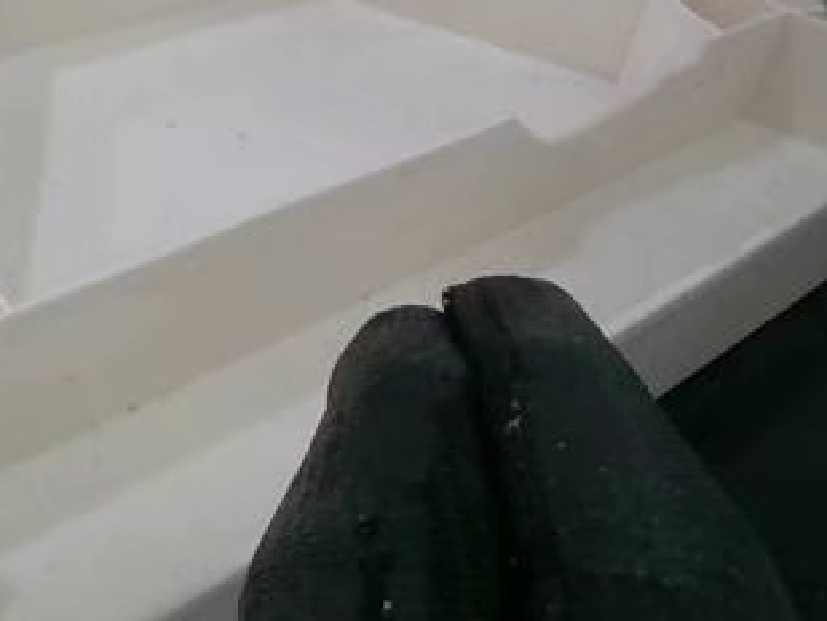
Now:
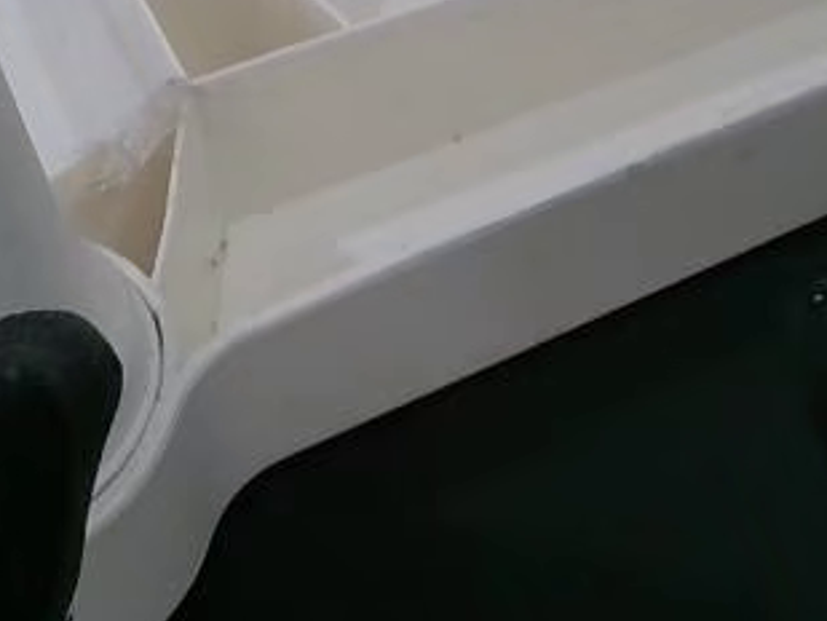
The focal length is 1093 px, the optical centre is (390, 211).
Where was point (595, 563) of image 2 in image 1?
out of view
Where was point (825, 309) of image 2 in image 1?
on the gripper
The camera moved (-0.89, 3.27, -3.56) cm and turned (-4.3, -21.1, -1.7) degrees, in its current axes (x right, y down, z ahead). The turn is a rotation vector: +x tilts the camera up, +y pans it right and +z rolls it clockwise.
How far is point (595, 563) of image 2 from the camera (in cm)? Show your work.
Match in image 1: out of view, so can't triangulate
Depth ≈ 15.0 cm
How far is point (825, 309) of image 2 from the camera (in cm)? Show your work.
Match in image 1: it moves with the camera, so can't triangulate
Depth ≈ 9.9 cm
